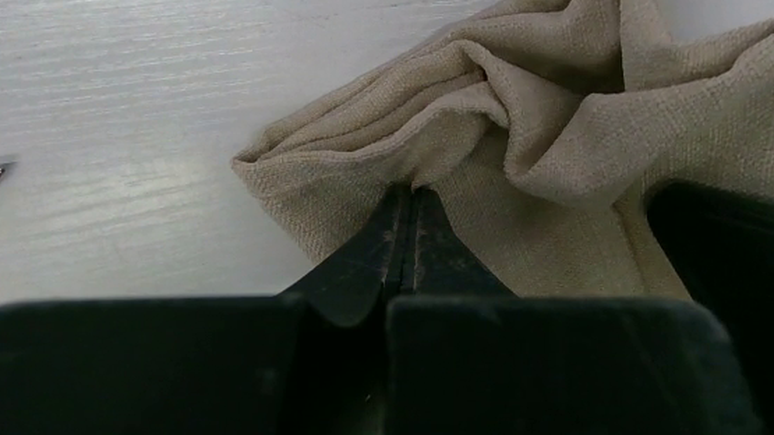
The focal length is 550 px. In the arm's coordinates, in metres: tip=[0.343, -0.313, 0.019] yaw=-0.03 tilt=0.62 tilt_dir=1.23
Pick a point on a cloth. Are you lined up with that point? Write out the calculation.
Cloth: pixel (557, 103)
Spot straight below the gripper: (409, 188)
Gap right in the image ≈ 0.035 m
Gap up in the image ≈ 0.027 m
Image right, in the arm's axes = (cos(yaw), sin(yaw)) = (cos(-0.03), sin(-0.03)) = (1.000, -0.030)
Image up, in the arm's axes = (-sin(yaw), cos(yaw)) = (0.030, 1.000)
Move = gap right × image right + gap up × image up = 0.035 × (1.000, -0.030) + 0.027 × (0.030, 1.000) = (0.036, 0.026) m
New position = tip + move = (0.343, -0.313) + (0.036, 0.026) = (0.379, -0.287) m
Distance to move = √(0.036² + 0.026²) = 0.044 m
Lined up (within 0.02 m)? 0.044 ≥ 0.02, so no
